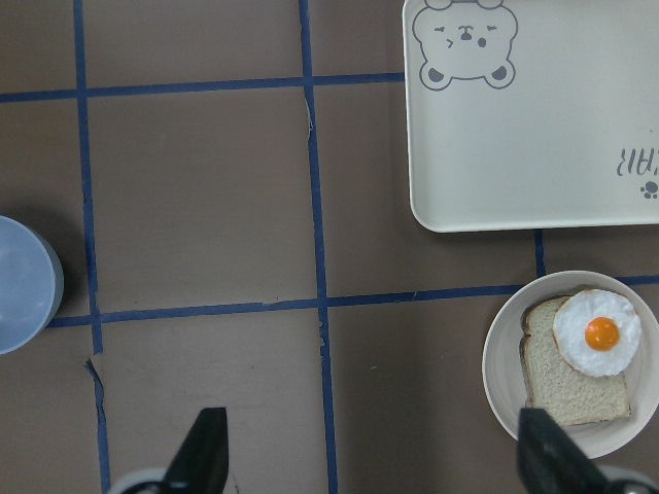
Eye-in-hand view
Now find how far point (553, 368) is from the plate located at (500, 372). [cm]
5.3
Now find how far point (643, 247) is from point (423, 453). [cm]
33.2
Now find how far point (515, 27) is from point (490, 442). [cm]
45.5
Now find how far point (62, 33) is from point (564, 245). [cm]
58.8
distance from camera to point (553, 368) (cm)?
50.4
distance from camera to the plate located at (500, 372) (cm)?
51.2
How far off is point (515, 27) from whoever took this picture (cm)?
52.2
